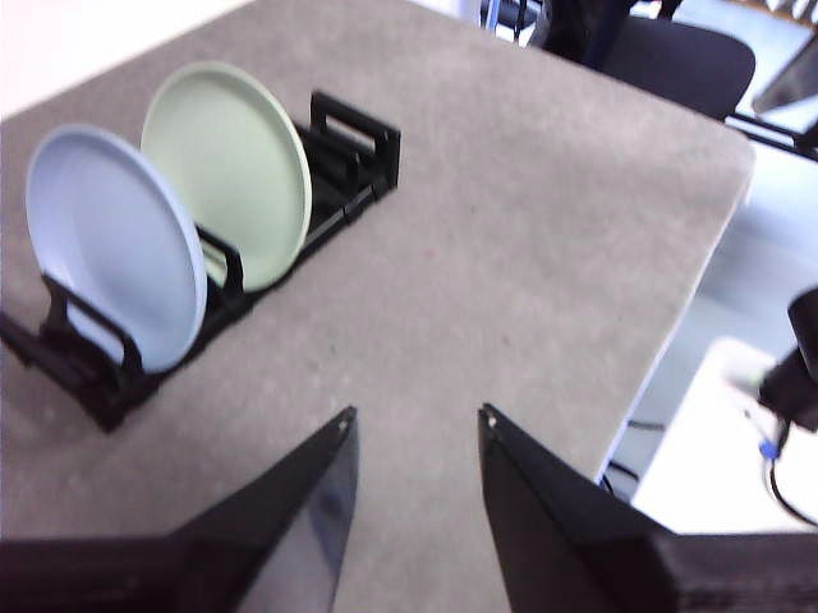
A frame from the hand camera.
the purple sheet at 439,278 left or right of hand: purple sheet not found
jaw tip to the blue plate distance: 43.0 centimeters
